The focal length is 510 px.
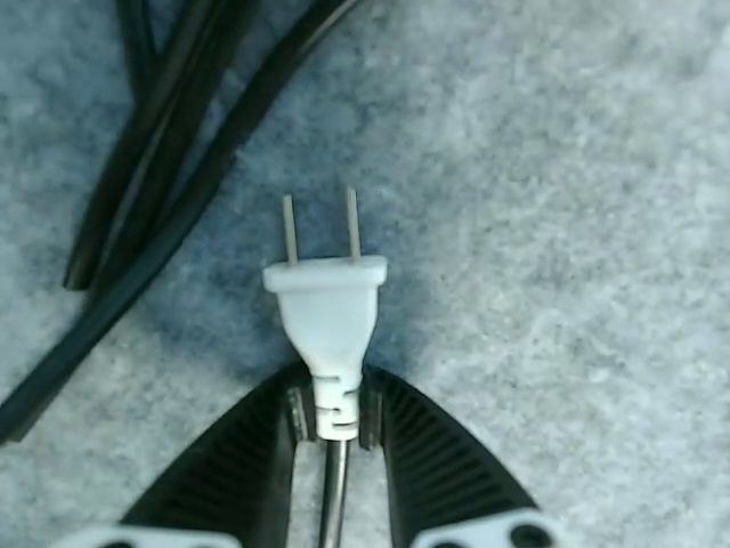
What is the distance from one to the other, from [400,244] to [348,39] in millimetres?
44

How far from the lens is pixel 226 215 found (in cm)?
11.4

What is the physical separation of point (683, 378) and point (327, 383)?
3.51 inches

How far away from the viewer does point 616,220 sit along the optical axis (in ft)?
0.381

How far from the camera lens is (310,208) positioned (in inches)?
4.49

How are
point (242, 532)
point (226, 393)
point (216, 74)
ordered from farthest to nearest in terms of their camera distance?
point (226, 393), point (216, 74), point (242, 532)

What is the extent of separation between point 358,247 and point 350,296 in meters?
0.011

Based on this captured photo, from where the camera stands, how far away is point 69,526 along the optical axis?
14.0cm

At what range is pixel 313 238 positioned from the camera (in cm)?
11.6

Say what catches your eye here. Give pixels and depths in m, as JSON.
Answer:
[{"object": "white two-prong plug", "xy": [326, 300], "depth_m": 0.115}]

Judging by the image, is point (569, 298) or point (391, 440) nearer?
point (391, 440)

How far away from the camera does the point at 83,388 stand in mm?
126

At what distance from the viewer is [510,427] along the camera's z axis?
0.133 meters

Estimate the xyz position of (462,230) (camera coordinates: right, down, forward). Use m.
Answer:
(0.019, -0.010, 0.116)

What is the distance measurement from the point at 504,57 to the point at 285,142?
0.158 ft

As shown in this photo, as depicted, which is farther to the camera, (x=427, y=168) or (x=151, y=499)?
(x=427, y=168)

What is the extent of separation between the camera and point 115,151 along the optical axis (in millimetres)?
106

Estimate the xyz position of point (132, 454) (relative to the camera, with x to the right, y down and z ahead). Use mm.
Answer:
(-64, 47, 133)
